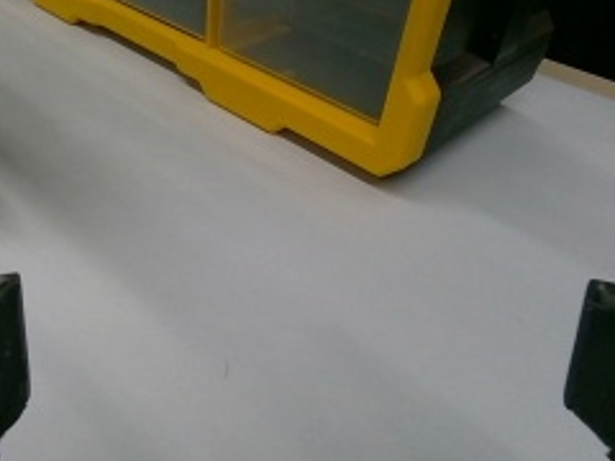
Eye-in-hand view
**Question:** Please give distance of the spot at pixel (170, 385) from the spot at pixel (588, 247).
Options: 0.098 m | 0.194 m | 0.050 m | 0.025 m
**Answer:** 0.194 m

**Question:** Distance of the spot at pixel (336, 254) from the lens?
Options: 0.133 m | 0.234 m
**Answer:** 0.234 m

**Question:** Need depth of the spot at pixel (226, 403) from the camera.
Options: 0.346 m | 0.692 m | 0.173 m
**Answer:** 0.173 m

